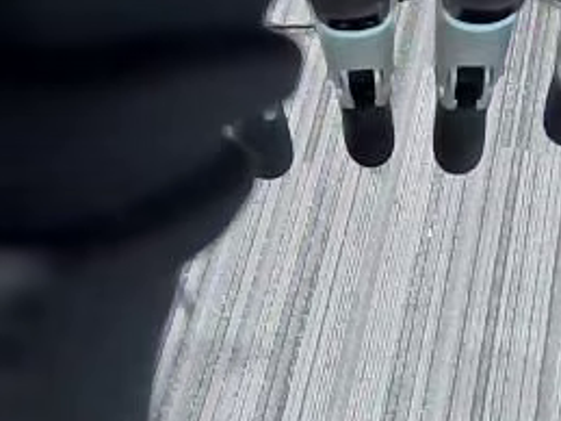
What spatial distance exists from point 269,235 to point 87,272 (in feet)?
1.957

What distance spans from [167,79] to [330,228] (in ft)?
1.969

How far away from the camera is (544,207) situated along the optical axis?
63.2cm

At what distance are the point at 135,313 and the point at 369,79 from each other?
11.7cm

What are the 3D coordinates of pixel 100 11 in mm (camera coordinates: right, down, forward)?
(-13, -15, 54)

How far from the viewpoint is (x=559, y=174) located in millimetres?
644

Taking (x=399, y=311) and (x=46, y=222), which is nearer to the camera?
(x=46, y=222)

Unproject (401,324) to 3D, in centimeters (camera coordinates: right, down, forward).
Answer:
(11.1, 10.4, 60.8)

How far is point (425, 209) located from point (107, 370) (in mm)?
601

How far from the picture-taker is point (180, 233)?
0.067 meters

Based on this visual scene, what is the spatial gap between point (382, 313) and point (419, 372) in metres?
0.061

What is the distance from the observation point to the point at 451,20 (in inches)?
6.15

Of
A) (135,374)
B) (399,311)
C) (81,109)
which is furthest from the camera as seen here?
(399,311)

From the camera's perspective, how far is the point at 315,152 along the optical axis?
69.0cm

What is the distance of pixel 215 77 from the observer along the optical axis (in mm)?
62

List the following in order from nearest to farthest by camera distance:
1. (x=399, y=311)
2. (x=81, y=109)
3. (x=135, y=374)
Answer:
(x=81, y=109)
(x=135, y=374)
(x=399, y=311)

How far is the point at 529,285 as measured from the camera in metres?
0.606

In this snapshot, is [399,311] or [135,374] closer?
[135,374]

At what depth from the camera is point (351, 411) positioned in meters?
0.587

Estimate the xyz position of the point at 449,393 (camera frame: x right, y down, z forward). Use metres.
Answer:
(0.149, 0.161, 0.584)

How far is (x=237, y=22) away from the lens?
2.42 inches
